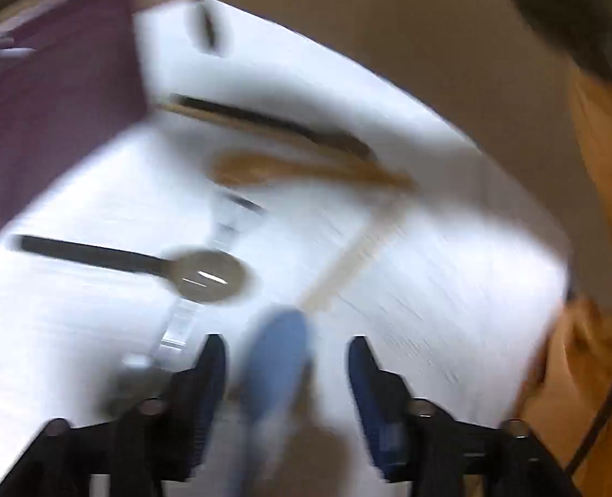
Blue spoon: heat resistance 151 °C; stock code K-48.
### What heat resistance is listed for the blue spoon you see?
The blue spoon's heat resistance is listed as 151 °C.

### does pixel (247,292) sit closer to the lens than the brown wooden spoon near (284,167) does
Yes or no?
Yes

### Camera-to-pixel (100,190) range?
Somewhere near 19.1 centimetres.

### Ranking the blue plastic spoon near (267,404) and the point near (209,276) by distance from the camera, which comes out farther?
I'd go with the point near (209,276).

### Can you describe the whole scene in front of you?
I see a white table with a curved edge, and several spoons and other long utensils scattered on it, including a blue one near my gripper fingers and an orange-brown one farther away. A dark purple, box-like object stands at the left, and something orange shows at the right beyond the table. The picture is rather blurry.

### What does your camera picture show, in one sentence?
It shows a blurry view of assorted spoons and utensils on a white table, with my black gripper fingers at the bottom.

